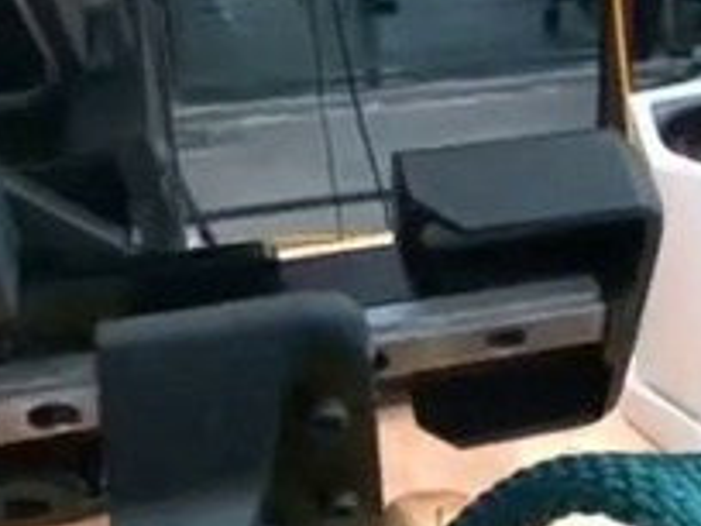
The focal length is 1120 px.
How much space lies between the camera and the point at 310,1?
3.491 metres

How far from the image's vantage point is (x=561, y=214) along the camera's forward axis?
0.141 m

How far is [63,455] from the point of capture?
6.66 inches

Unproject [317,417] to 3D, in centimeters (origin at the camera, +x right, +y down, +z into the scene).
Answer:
(-0.3, 1.9, 14.2)

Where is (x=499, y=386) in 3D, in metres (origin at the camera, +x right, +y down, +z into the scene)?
(0.024, 0.020, 0.176)

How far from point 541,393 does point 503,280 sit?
0.029 meters

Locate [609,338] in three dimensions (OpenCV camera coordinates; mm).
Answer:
(38, 11, 161)

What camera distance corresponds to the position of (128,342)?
0.133 meters

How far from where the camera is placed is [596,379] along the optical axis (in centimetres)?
17.1

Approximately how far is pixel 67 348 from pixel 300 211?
273.6 centimetres

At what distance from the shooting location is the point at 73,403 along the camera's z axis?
157 mm

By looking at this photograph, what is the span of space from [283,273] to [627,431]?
0.353 metres

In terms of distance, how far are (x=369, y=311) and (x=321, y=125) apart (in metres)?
3.318

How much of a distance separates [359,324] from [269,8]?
11.651ft

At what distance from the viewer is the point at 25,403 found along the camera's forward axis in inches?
6.13

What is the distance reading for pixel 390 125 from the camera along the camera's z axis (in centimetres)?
333.5

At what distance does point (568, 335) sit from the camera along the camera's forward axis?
0.525 feet
